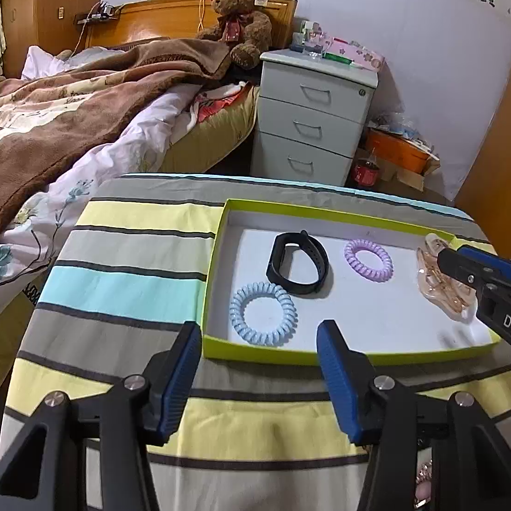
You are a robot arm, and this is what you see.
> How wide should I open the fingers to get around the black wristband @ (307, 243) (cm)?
5.3 cm
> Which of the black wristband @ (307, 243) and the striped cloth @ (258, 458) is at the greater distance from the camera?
The black wristband
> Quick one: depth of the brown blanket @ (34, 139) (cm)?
47.1 cm
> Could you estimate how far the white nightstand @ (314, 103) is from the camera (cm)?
86.3 cm
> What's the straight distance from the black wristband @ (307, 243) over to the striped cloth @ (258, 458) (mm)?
194 mm
